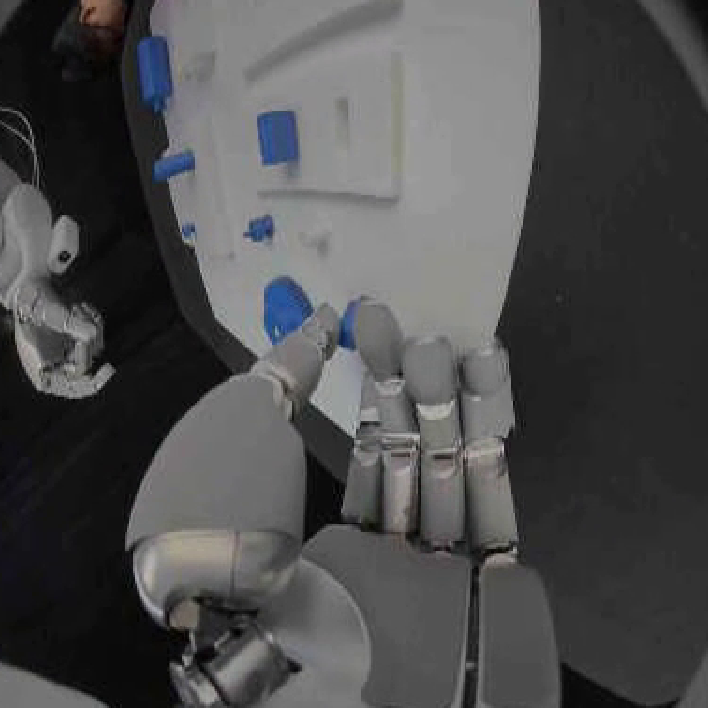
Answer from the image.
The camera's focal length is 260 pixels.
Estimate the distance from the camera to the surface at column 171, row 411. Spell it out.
Seventy-eight centimetres
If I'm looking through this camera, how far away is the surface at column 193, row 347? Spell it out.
One hundred three centimetres
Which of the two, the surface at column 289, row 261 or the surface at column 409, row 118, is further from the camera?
The surface at column 289, row 261
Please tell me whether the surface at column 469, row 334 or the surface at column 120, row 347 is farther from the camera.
The surface at column 120, row 347
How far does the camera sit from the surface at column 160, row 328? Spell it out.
One hundred eleven centimetres
